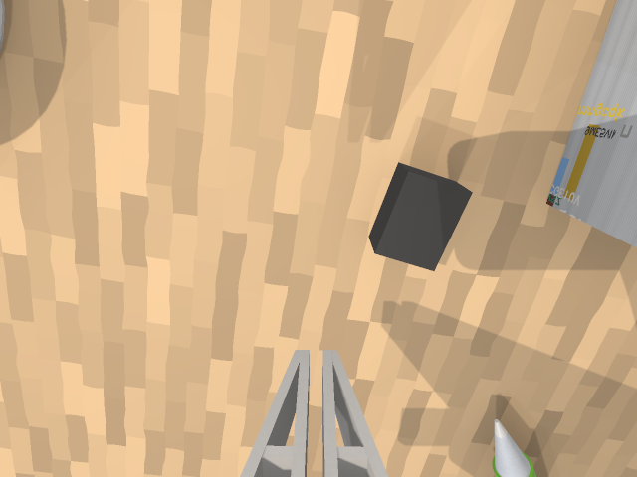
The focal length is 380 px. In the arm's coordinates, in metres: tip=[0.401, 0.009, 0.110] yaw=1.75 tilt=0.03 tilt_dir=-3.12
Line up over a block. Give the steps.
Block: pixel (418, 217)
Spot straight below the gripper: (316, 267)
Offset right in the picture ≈ 0.032 m
Offset up in the picture ≈ 0.026 m
Picture right, in the arm's axes = (cos(yaw), sin(yaw)) = (cos(1.75), sin(1.75)) = (-0.178, 0.984)
Picture up, in the arm's axes = (-sin(yaw), cos(yaw)) = (-0.984, -0.178)
Move = offset right * picture right + offset up * picture up = 0.032 * (-0.178, 0.984) + 0.026 * (-0.984, -0.178) = (-0.031, 0.027) m
Goal = tip + move = (0.401, 0.009) + (-0.031, 0.027) = (0.370, 0.036) m
Length of the move = sqrt((-0.031)^2 + 0.027^2) = 0.041 m
Lined up before moving (within 0.02 m)? 0.041 >= 0.02, so no
